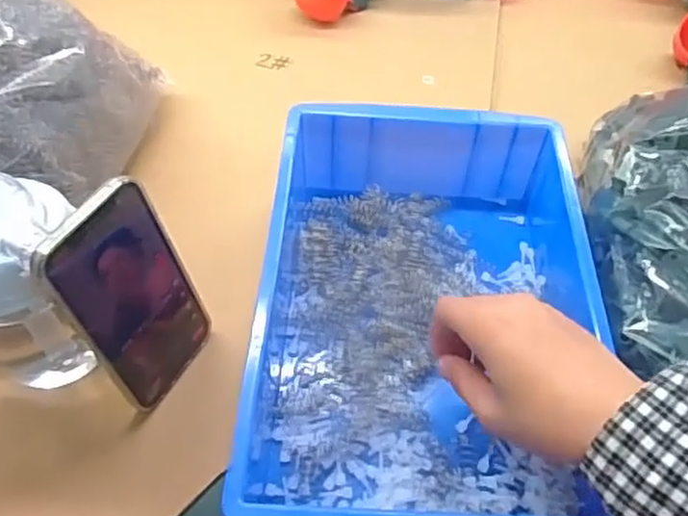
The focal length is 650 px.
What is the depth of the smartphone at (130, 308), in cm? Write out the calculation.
Opposite edges: (72, 214), (188, 366)
Physical span across the view ≈ 11.4 cm
Apparent span = sqrt((188 - 72)^2 + (366 - 214)^2) = 191 px
Distance from the camera = focal length * physical span / apparent span = 650 * 11.4 / 191 = 38.8 cm
